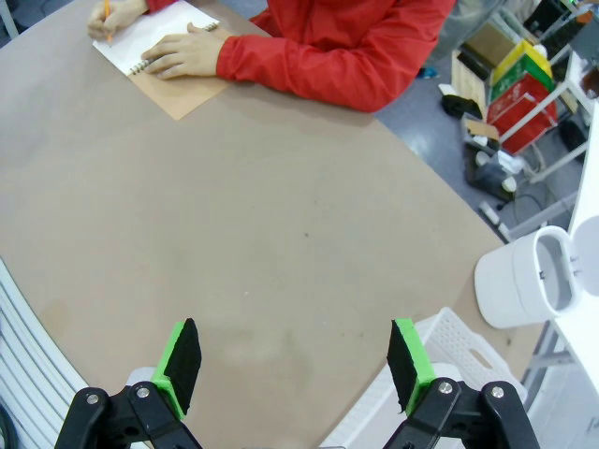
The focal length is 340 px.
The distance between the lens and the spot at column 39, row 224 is 14.8in.
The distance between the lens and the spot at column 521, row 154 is 79.6in.
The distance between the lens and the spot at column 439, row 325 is 15.8in.
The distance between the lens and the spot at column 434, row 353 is 17.5in.
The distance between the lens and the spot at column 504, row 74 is 74.9in.
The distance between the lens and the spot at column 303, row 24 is 23.5in.
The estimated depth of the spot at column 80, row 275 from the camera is 14.6in.
